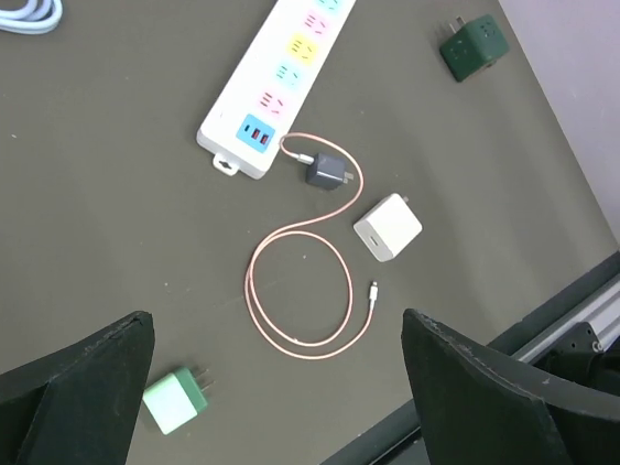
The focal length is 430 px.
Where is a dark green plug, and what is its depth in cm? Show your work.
Pixel: (471, 46)
Opposite edges: (460, 23), (484, 67)
Apparent size = sqrt((484 - 460)**2 + (67 - 23)**2) = 50 px
Physical size ~ 6.5 cm
Distance = focal length * physical size / apparent size = 430 * 6.5 / 50 = 55.9 cm
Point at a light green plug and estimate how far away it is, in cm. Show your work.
Pixel: (176, 401)
Opposite edges: (162, 378), (189, 420)
Apparent size = sqrt((189 - 162)**2 + (420 - 378)**2) = 50 px
Physical size ~ 4.2 cm
Distance = focal length * physical size / apparent size = 430 * 4.2 / 50 = 36.1 cm
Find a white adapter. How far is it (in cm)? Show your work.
Pixel: (388, 227)
Opposite edges: (366, 246), (410, 210)
Apparent size = sqrt((410 - 366)**2 + (246 - 210)**2) = 57 px
Physical size ~ 6.4 cm
Distance = focal length * physical size / apparent size = 430 * 6.4 / 57 = 48.3 cm
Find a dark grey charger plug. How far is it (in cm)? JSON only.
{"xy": [327, 170], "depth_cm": 46.3}
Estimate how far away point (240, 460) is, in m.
0.401
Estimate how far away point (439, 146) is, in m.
0.568
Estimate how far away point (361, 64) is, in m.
0.546
